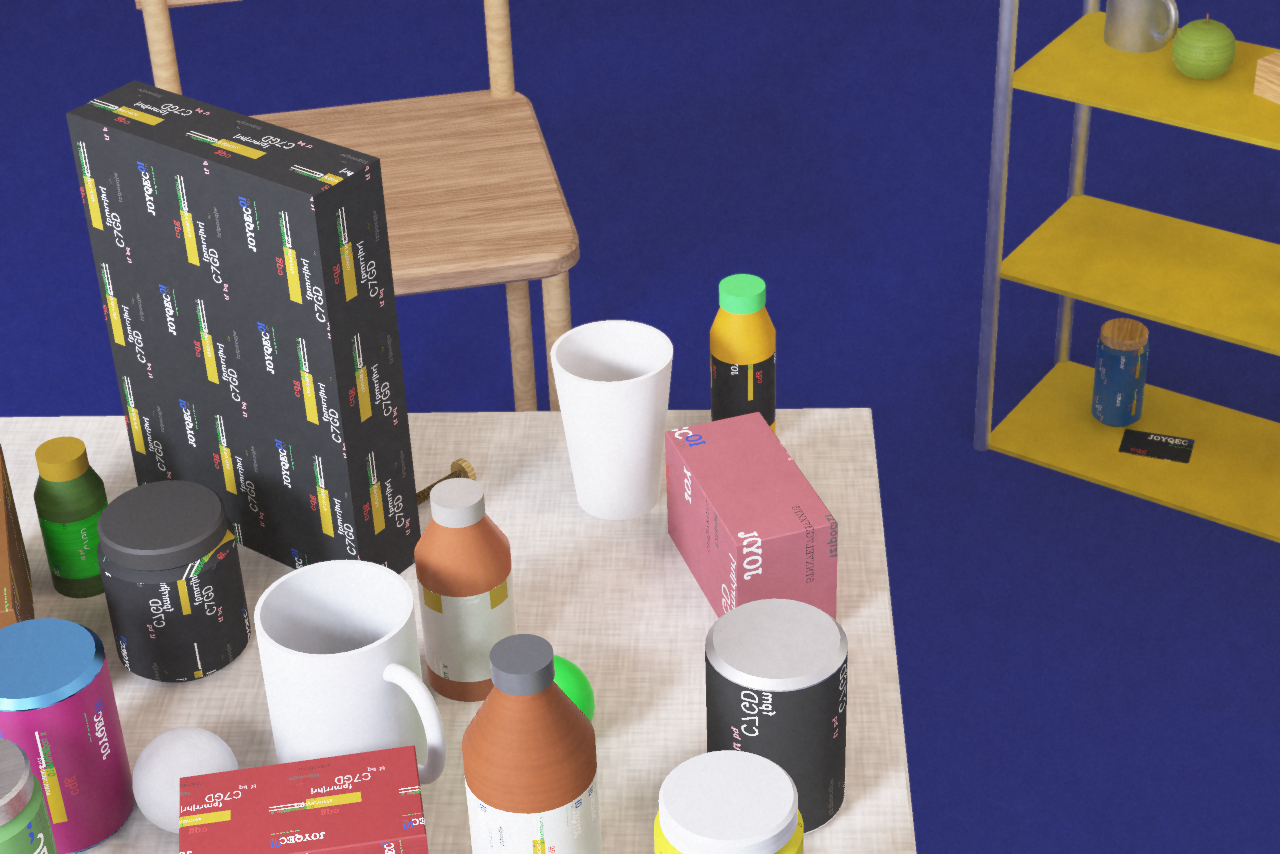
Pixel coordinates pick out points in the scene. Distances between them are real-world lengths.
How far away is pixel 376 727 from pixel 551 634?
181mm

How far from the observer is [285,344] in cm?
128.3

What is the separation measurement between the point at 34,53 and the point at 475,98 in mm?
1588

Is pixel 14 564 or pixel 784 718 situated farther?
pixel 14 564

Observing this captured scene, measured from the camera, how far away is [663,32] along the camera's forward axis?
3.86 m

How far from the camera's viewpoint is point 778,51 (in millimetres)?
3780

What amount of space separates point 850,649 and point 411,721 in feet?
0.90

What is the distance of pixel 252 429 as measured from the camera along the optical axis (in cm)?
134.4

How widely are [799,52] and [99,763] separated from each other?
9.160 feet

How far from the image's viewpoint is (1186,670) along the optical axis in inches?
94.02

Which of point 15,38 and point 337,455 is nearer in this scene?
point 337,455

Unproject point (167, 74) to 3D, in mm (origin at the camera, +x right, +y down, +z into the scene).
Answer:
(-531, -396, 2484)

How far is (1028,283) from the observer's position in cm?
260.0

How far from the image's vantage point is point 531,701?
3.395ft

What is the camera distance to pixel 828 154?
11.312 feet

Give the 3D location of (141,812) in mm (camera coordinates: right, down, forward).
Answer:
(-273, 211, 1210)

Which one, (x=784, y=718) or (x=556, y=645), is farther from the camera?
(x=556, y=645)
